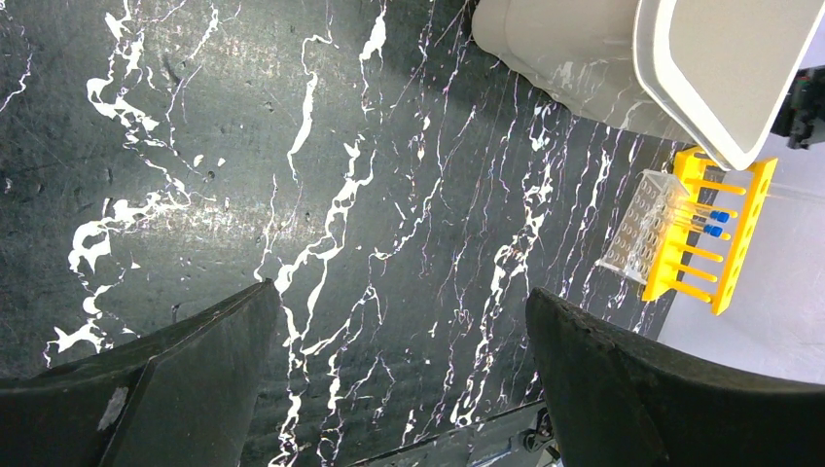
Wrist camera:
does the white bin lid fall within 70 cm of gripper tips yes
